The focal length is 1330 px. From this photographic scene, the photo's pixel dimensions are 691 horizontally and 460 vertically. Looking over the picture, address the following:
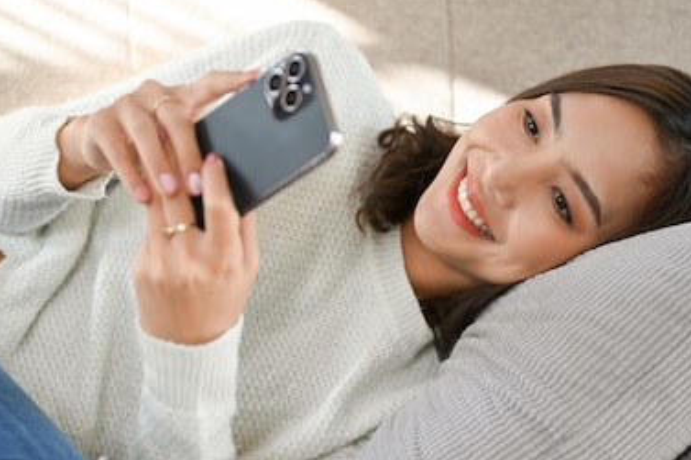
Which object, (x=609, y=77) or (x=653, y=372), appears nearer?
(x=653, y=372)

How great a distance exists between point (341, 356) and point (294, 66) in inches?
19.1

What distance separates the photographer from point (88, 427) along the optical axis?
134cm

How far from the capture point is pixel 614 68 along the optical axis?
59.0 inches

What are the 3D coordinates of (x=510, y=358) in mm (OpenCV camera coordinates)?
(156, 122, 1259)

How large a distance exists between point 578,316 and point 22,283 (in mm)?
592

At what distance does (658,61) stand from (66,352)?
3.22 ft

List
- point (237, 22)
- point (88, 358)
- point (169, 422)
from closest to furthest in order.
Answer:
point (169, 422) → point (88, 358) → point (237, 22)

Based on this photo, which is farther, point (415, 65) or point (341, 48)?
point (415, 65)

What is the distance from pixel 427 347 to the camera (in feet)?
5.06

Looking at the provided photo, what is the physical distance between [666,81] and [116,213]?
622 mm

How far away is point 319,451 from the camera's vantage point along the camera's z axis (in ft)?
4.57

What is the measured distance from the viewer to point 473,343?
4.40 feet

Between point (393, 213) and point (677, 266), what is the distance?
39 cm

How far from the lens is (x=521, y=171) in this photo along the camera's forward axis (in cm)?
138

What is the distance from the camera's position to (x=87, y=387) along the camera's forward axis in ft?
4.44

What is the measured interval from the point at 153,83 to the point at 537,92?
19.4 inches

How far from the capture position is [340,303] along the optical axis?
1485 mm

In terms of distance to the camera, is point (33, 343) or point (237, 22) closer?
point (33, 343)

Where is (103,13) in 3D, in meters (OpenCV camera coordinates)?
(-0.33, -0.30, 1.84)

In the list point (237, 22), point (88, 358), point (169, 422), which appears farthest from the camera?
point (237, 22)

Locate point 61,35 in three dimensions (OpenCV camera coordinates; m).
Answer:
(-0.39, -0.27, 1.82)

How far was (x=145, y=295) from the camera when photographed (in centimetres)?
109
